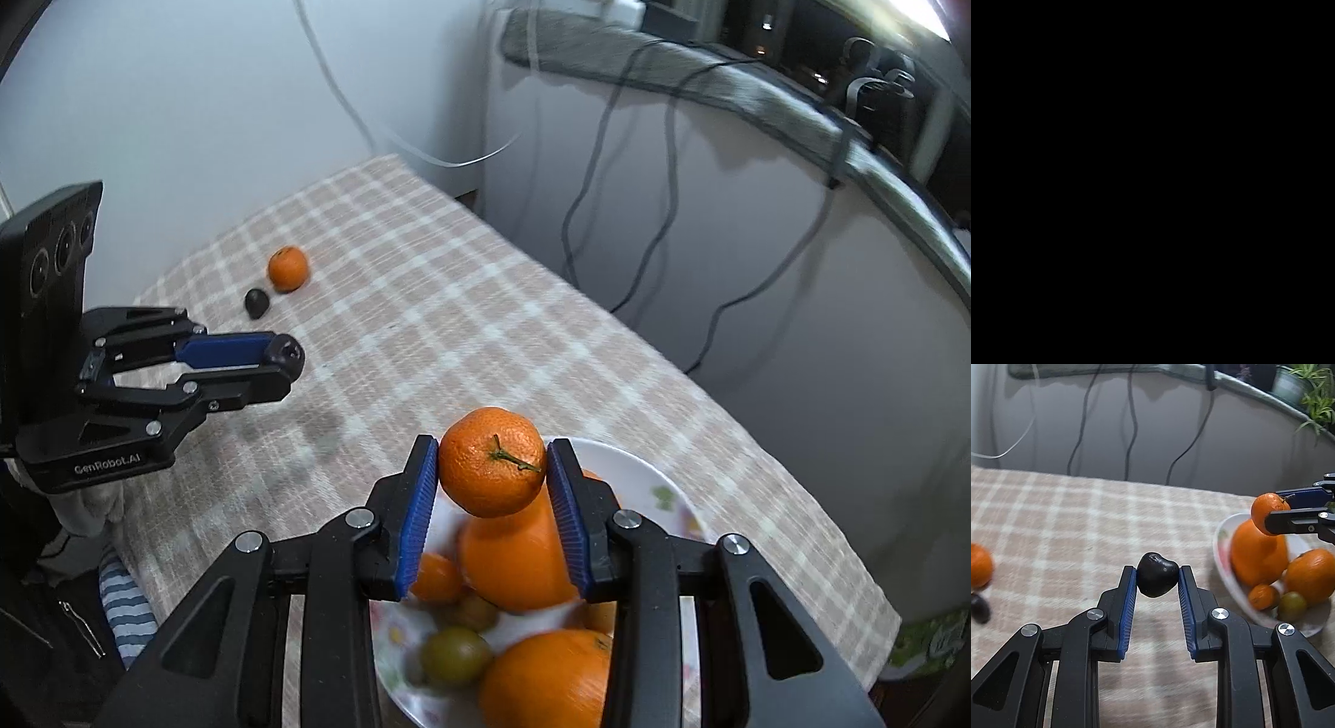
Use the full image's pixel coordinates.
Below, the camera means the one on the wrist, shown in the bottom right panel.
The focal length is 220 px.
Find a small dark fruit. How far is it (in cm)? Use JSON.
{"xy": [1157, 574], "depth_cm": 11.5}
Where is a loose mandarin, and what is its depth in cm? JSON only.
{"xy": [974, 569], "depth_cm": 13.3}
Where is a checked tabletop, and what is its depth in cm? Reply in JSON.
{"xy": [1062, 521], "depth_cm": 23.0}
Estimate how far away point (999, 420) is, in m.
0.360
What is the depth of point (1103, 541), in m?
0.227
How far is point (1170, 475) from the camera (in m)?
0.546
